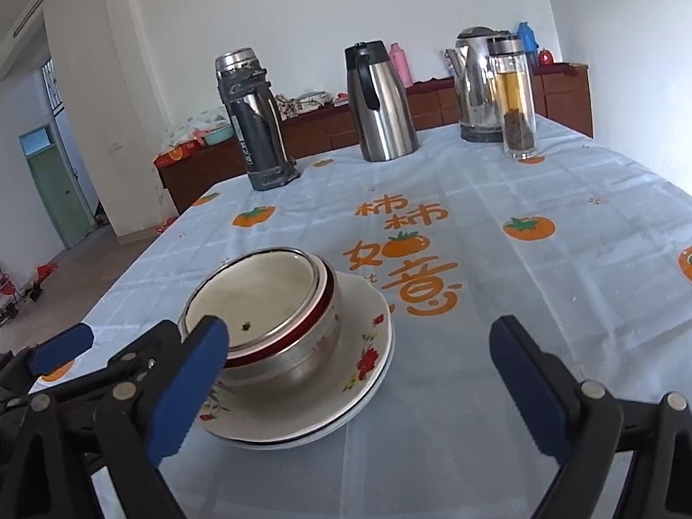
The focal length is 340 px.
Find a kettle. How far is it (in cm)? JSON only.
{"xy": [377, 96], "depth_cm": 62.3}
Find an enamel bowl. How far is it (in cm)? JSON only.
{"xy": [278, 300], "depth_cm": 27.4}
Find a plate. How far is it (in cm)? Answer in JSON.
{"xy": [352, 369], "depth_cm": 21.6}
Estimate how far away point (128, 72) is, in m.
2.61
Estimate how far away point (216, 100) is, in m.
2.76
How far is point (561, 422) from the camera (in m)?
0.06
